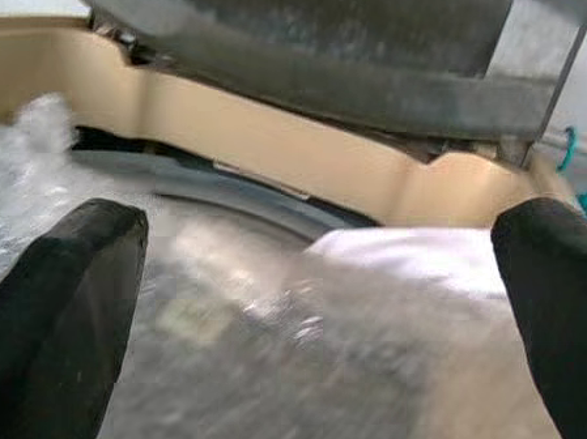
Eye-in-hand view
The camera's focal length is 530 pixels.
**Question:** Quick one: the surface at <103, 51> nearer the lens than the surface at <191, 269>? (yes/no)
**Answer:** no

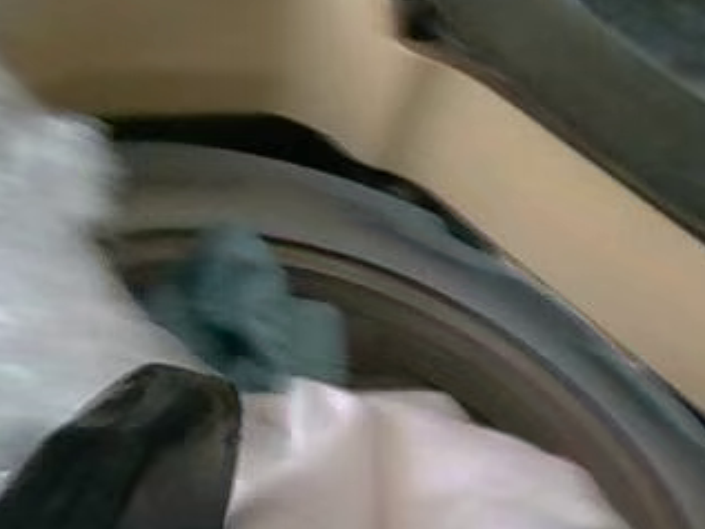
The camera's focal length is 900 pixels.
**Question:** Quick one: the surface at <54, 454> nearer the lens than the blue-grey garment seen at <236, 301>? (yes/no)
**Answer:** yes

